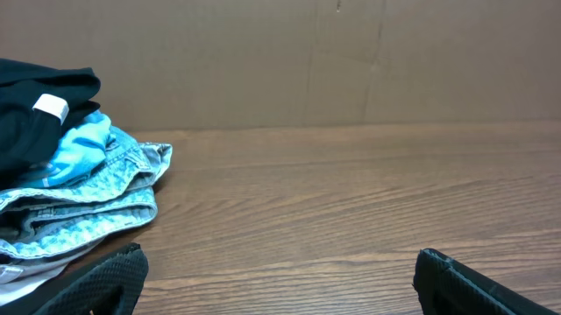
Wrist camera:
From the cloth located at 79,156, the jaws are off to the right as seen in the photo.
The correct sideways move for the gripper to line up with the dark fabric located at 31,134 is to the left.
